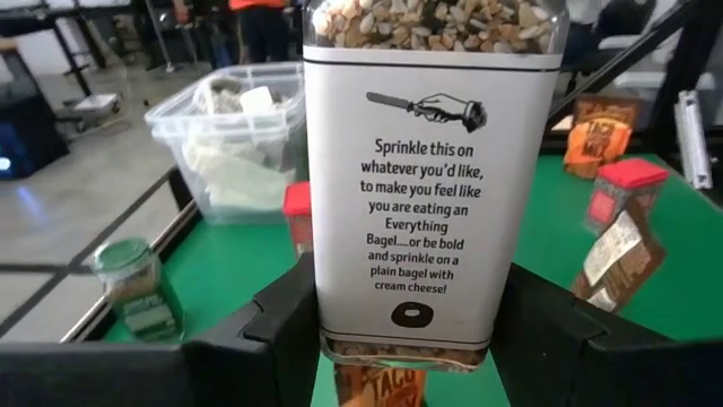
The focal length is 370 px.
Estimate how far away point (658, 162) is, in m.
0.60
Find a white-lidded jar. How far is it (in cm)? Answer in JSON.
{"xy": [430, 72], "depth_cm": 5.9}
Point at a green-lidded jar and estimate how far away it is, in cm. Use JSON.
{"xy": [139, 292], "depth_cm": 32.4}
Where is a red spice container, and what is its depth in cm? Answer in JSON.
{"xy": [630, 176], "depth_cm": 42.0}
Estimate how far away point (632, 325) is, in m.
0.06
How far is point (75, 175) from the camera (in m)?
2.80
